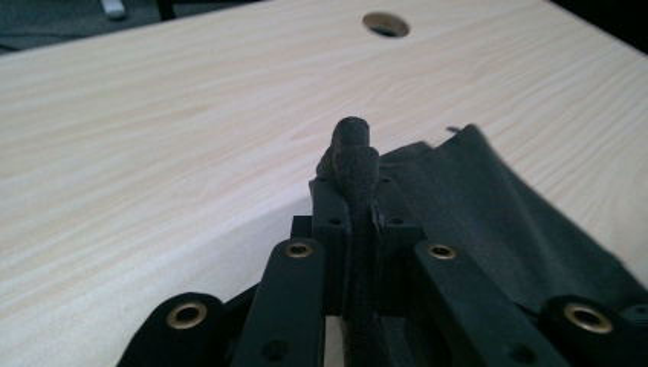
Prompt: ok so the point at [576, 115] and the point at [645, 211], which one is further away from the camera in this shot
A. the point at [576, 115]
B. the point at [645, 211]
Response: A. the point at [576, 115]

Prompt: Is the point at [124, 285] nearer to the point the photo was taken from than the point at [219, 159]?
A. No
B. Yes
Response: B. Yes

Prompt: Check which of the point at [372, 194] and the point at [158, 109] is farther from the camera.
A. the point at [372, 194]
B. the point at [158, 109]
Response: B. the point at [158, 109]

Prompt: So how far away from us is the point at [598, 181] in this picture?
A. 176 millimeters
B. 247 millimeters
Response: B. 247 millimeters

Prompt: Distance, the point at [158, 109] to the point at [219, 159]?
A. 44 millimeters
B. 64 millimeters
Response: B. 64 millimeters

Prompt: In the actual world, the point at [372, 194] is how far from the point at [645, 211]?
A. 382 millimeters
B. 256 millimeters
Response: B. 256 millimeters

